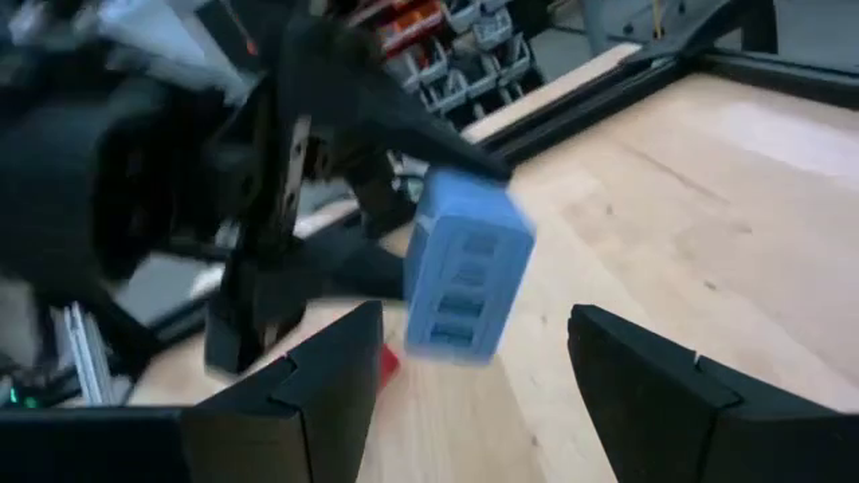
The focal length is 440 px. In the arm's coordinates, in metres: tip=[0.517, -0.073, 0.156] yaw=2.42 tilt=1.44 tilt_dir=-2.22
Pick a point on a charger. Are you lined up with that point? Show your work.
Charger: pixel (462, 279)
Where the gripper would land if lowered straight down: below the image
Error right in the image ≈ -0.001 m
Error up in the image ≈ 0.011 m
Image right, in the arm's axes = (cos(yaw), sin(yaw)) = (cos(2.42), sin(2.42)) = (-0.751, 0.661)
Image up, in the arm's axes = (-sin(yaw), cos(yaw)) = (-0.661, -0.751)
Move = error right × image right + error up × image up = -0.001 × (-0.751, 0.661) + 0.011 × (-0.661, -0.751) = (-0.007, -0.009) m
Goal = tip + move = (0.517, -0.073) + (-0.007, -0.009) = (0.510, -0.082) m
Length of the move = √((-0.007)² + (-0.009)²) = 0.011 m
Lined up (within 0.02 m)? 0.011 < 0.02, so yes
